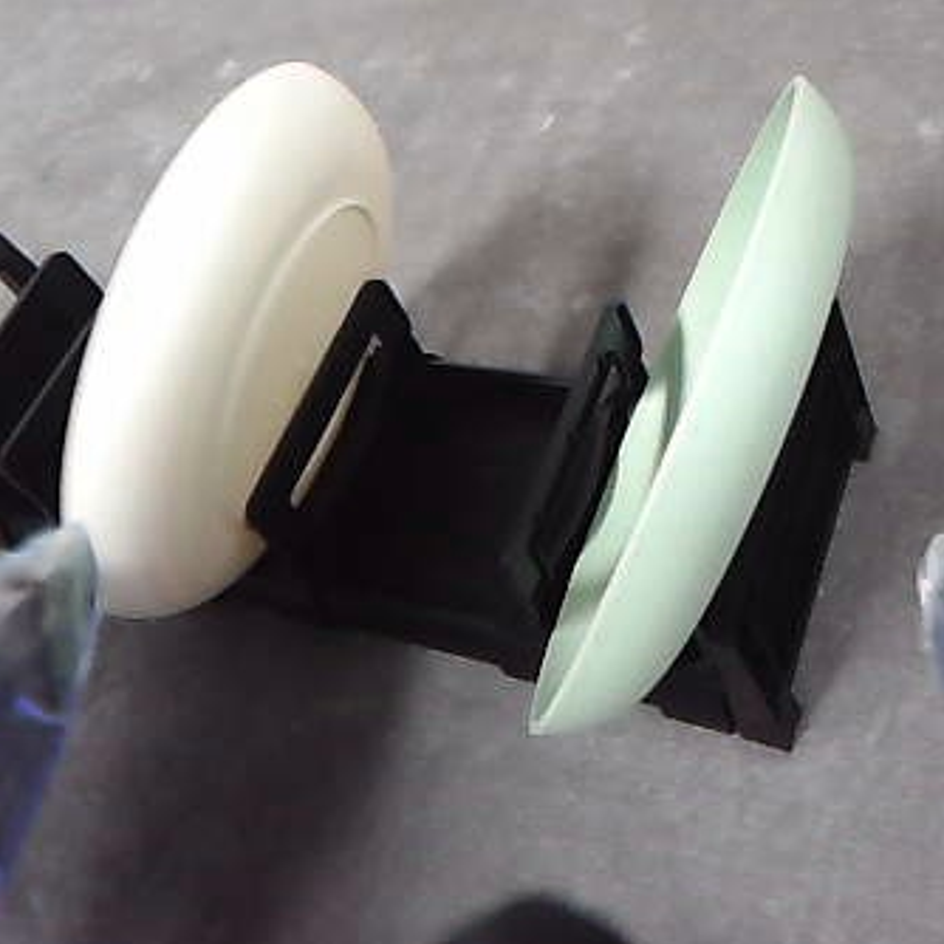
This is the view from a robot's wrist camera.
claw tip to the sage-green plate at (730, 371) distance: 0.146 m
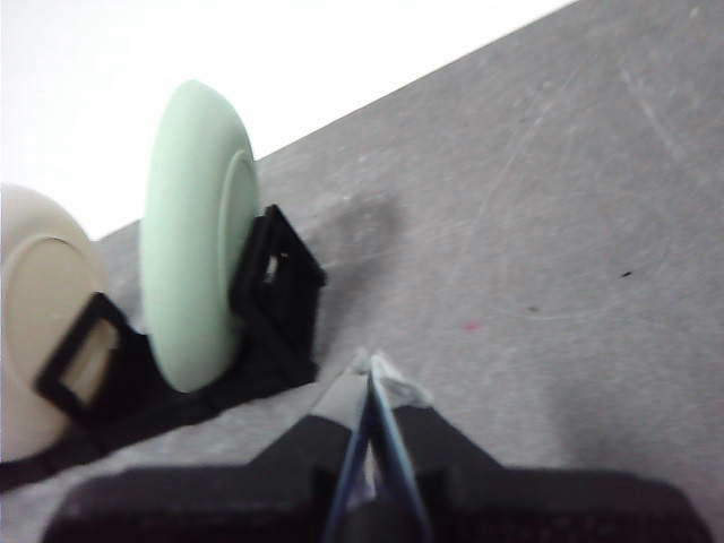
claw tip to the sage-green plate at (201, 198) distance: 0.153 m
